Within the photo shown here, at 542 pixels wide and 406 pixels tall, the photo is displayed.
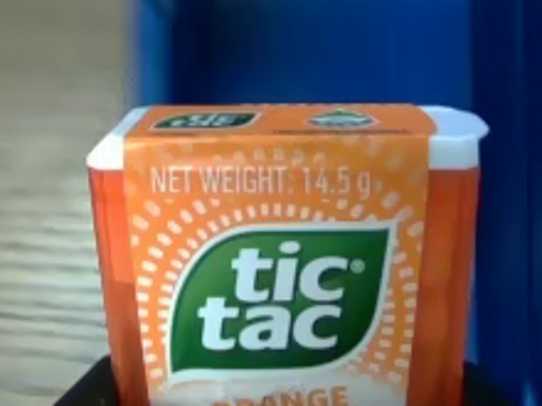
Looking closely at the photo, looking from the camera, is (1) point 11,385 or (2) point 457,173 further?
(1) point 11,385

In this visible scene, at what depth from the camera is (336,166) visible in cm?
7.5

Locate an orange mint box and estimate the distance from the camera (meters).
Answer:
[289, 323], 0.079 meters

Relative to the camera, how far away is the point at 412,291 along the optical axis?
0.257ft

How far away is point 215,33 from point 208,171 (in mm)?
176

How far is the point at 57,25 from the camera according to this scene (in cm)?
25.0

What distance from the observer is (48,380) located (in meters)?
0.253

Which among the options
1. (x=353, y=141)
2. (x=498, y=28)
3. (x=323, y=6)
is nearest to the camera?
(x=353, y=141)

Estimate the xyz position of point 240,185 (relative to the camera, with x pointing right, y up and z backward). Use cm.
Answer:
(-0.3, 0.2, -7.5)

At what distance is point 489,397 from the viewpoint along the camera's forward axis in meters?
0.087

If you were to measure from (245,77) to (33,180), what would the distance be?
0.243 ft

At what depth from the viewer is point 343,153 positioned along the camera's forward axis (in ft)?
0.245

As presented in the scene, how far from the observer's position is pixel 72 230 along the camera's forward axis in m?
0.252

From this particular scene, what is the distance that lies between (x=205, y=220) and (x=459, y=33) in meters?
0.187

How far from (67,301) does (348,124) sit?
0.632 ft

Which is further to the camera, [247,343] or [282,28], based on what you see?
[282,28]

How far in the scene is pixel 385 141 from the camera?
0.074m

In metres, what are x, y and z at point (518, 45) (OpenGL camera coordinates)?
(0.062, 0.040, -0.198)
